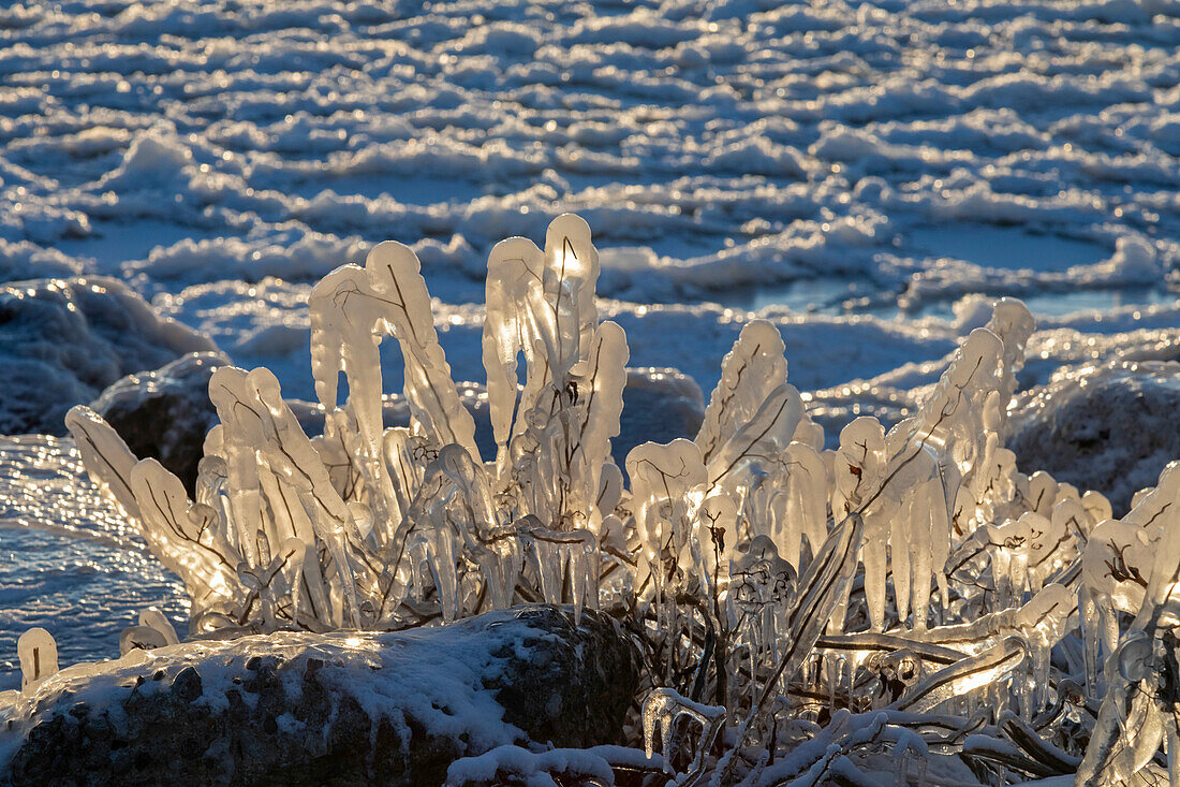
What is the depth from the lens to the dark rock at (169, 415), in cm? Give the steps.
Edges: (98, 397), (194, 493)
Actual span across the line of sight ≈ 21.2 cm
Span in the image = √((194 - 98)² + (493 - 397)²) = 136 px
Focal length ≈ 8460 px
Depth = focal length × actual span / span in the image = 8460 × 21.2 / 136 = 1318.8 cm
